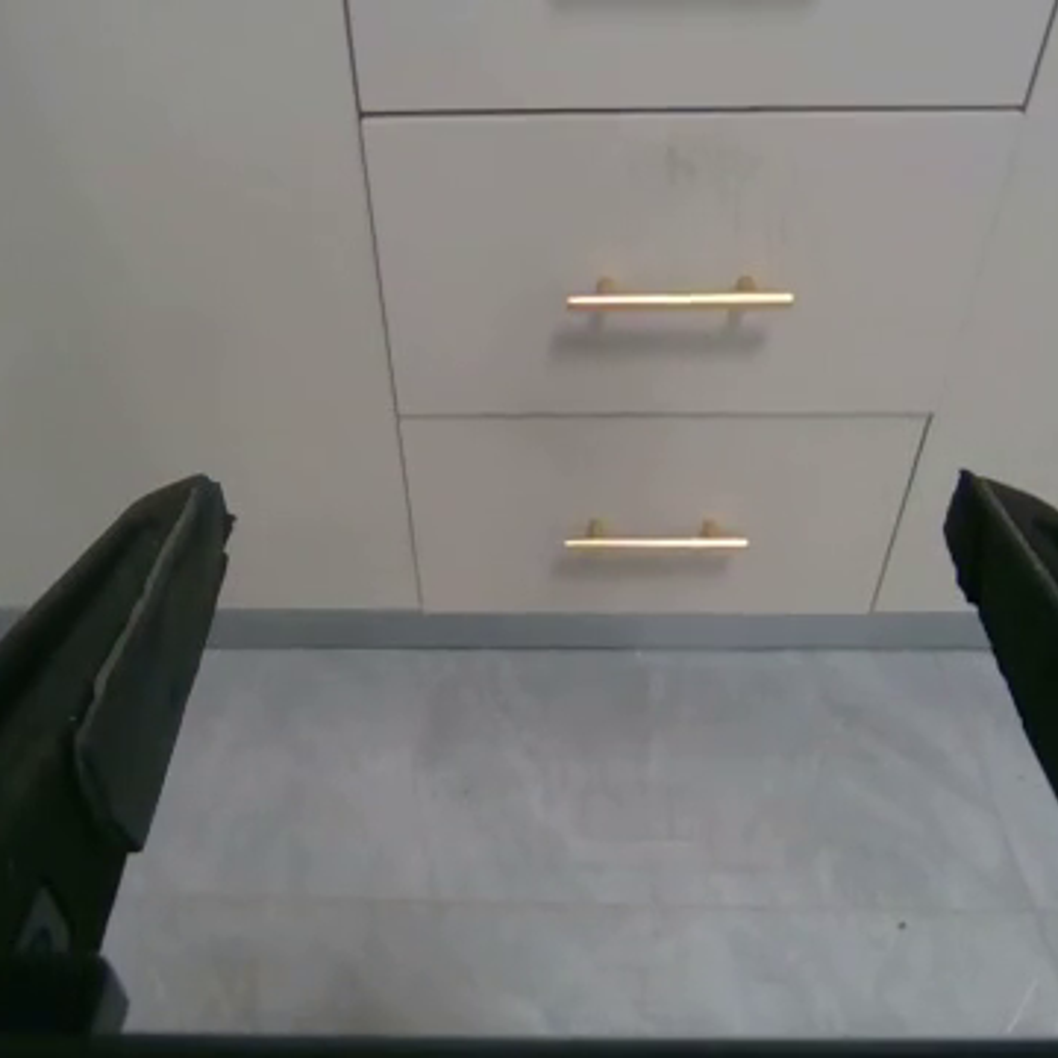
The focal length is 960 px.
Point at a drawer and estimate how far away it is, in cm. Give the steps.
Location: (792, 480)
Edges: (415, 515), (894, 515)
Span in the image = 894 - 415 = 479 px
Actual span ≈ 38.0 cm
Distance from the camera = focal length * actual span / span in the image = 960 * 38.0 / 479 = 76.2 cm
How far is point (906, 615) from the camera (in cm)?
89.0
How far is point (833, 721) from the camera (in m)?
0.85
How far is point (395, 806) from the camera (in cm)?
82.0
